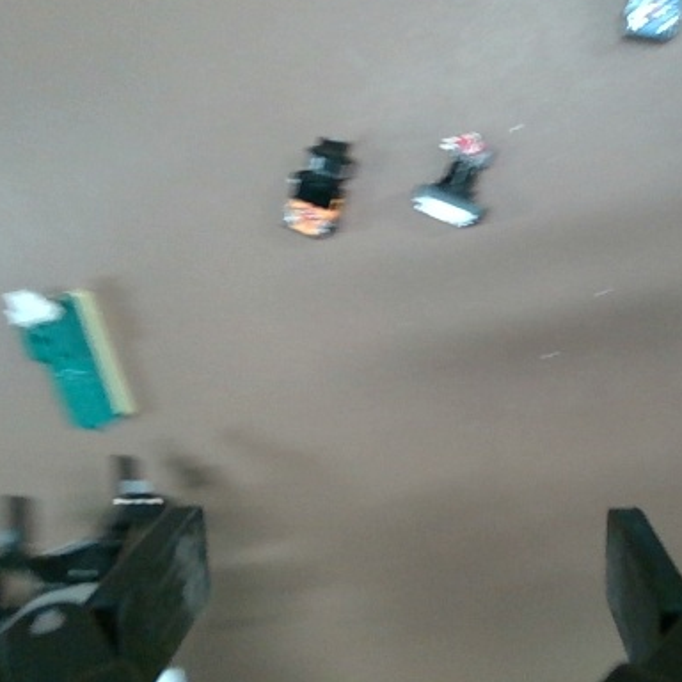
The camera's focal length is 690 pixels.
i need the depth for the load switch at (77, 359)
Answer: 593 mm
